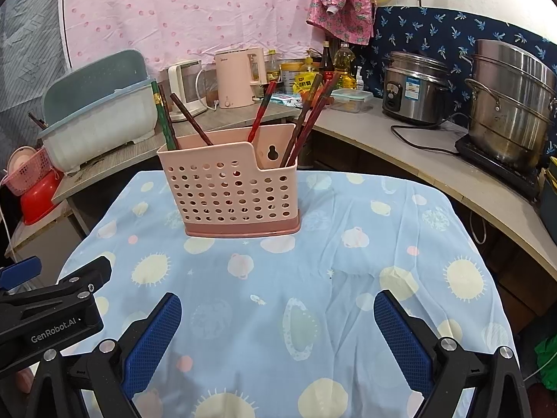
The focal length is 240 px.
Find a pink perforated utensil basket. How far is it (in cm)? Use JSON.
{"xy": [226, 187], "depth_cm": 30.5}
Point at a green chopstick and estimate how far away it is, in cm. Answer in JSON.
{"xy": [161, 109], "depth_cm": 29.2}
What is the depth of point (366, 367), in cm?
19.7
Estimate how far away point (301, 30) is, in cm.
88.9
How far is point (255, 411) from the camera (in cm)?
17.5
